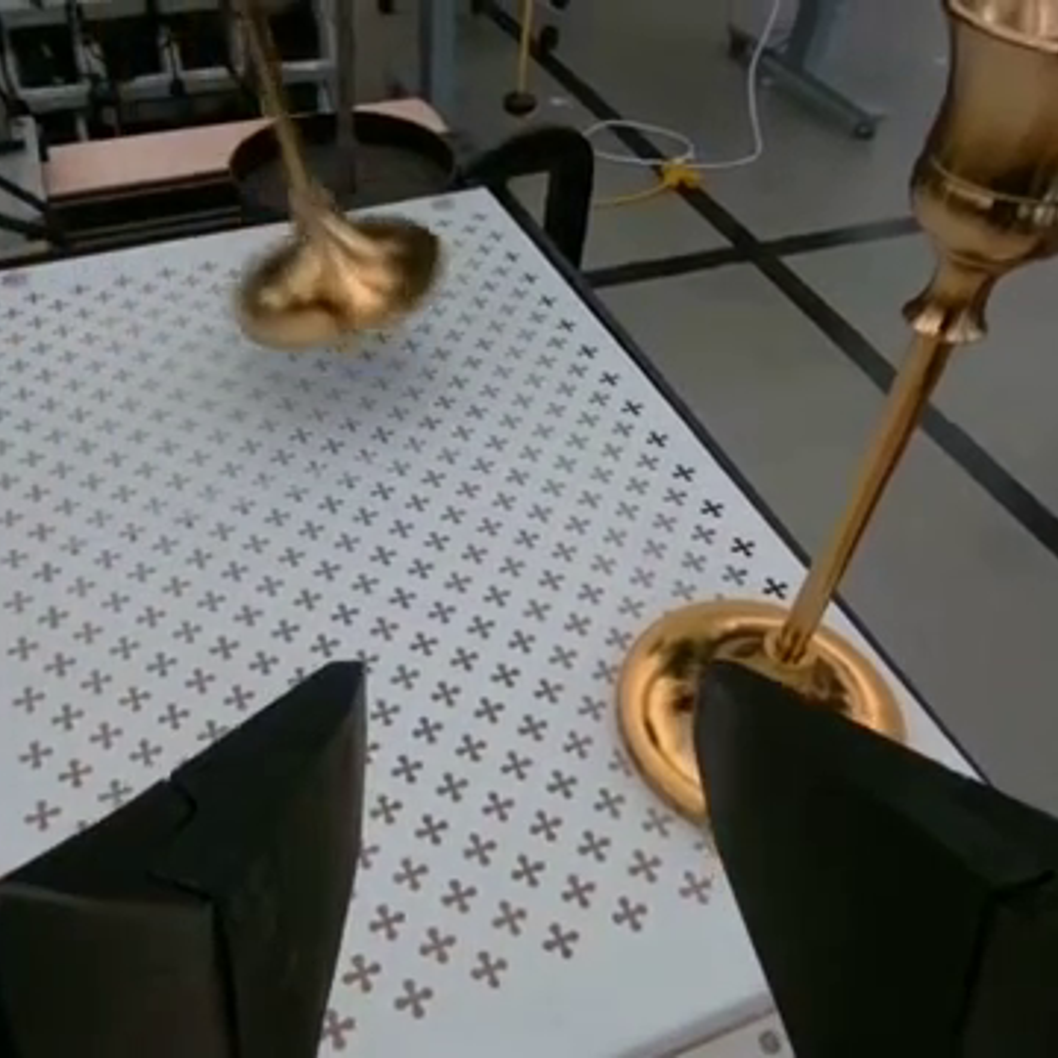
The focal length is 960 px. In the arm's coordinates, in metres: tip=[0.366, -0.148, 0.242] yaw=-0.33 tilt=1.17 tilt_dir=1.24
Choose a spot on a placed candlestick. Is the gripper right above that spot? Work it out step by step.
Placed candlestick: at (871, 474)
Spot straight below the gripper: (485, 1029)
Error right in the picture ~ 0.067 m
Error up in the picture ~ 0.063 m
Picture right, in the arm's axes = (cos(yaw), sin(yaw)) = (cos(-0.33), sin(-0.33)) = (0.946, -0.324)
Picture up, in the arm's axes = (-sin(yaw), cos(yaw)) = (0.324, 0.946)
Move = error right * picture right + error up * picture up = 0.067 * (0.946, -0.324) + 0.063 * (0.324, 0.946) = (0.084, 0.038) m
Goal = tip + move = (0.366, -0.148) + (0.084, 0.038) = (0.450, -0.110) m
Length of the move = sqrt(0.084**2 + 0.038**2) = 0.092 m
Lined up (within 0.02 m)? 0.092 >= 0.02, so no
